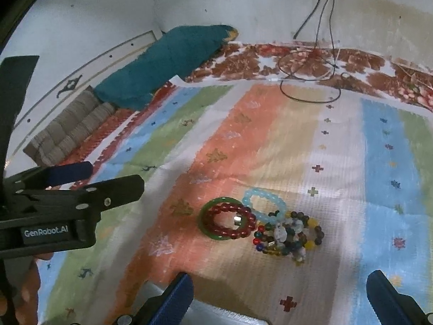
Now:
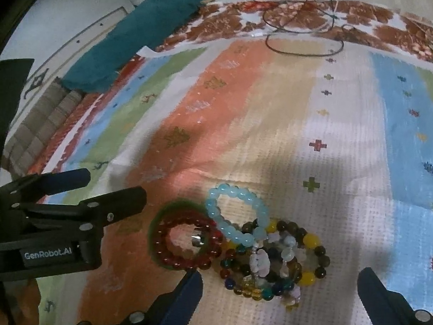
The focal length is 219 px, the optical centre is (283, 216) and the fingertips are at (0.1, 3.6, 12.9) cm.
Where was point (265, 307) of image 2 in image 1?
[283, 262]
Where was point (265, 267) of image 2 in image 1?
[284, 236]
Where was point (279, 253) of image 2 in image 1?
[292, 230]
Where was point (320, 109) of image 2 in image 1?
[320, 144]
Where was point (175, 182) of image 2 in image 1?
[219, 185]
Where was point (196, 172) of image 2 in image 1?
[234, 180]
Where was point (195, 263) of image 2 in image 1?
[237, 233]
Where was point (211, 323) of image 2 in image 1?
[244, 272]
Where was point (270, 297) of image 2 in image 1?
[287, 252]
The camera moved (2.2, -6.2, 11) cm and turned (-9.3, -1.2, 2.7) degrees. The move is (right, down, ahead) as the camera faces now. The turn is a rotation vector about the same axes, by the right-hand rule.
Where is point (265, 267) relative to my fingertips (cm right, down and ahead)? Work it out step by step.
Match in image 1: (284, 236)
Lens distortion: small
Without the rotation = (284, 236) rotated by (9.3, 1.2, -2.7) degrees = (289, 200)
Shift in y = 200 - 267 = -67 px
Pixels from centre = 200 - 216 = -16 px
Depth = (focal length * move down - pixels from centre * move ahead) / shift = (219 * (-6.2) - (-16) * 11) / (-67) = (-1357.8 - (-176)) / (-67) = -1181.8 / (-67) = 17.6 cm
Right of the camera = (x - centre x) * depth / focal length = (265 - 283) * 17.6 / 219 = -1.4 cm
Down from the camera = (y - centre y) * depth / focal length = (267 - 216) * 17.6 / 219 = 4.1 cm
From the fingertips = (right, down, depth) - fingertips = (-1.4, 4.1, 17.6) - (0.1, 3.6, 12.9) = (-1.5, 0.5, 4.7) cm
Is that point where the fingertips would close? no
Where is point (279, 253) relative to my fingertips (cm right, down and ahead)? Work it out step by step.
Match in image 1: (292, 230)
Lens distortion: small
Without the rotation = (292, 230) rotated by (9.3, 1.2, -2.7) degrees = (296, 194)
Shift in y = 194 - 253 = -59 px
Pixels from centre = 194 - 216 = -22 px
Depth = (focal length * move down - pixels from centre * move ahead) / shift = (219 * (-6.2) - (-22) * 11) / (-59) = (-1357.8 - (-242)) / (-59) = -1115.8 / (-59) = 18.9 cm
Right of the camera = (x - centre x) * depth / focal length = (279 - 283) * 18.9 / 219 = -0.3 cm
Down from the camera = (y - centre y) * depth / focal length = (253 - 216) * 18.9 / 219 = 3.2 cm
From the fingertips = (right, down, depth) - fingertips = (-0.3, 3.2, 18.9) - (0.1, 3.6, 12.9) = (-0.4, -0.4, 6.0) cm
Is that point where the fingertips would close? no
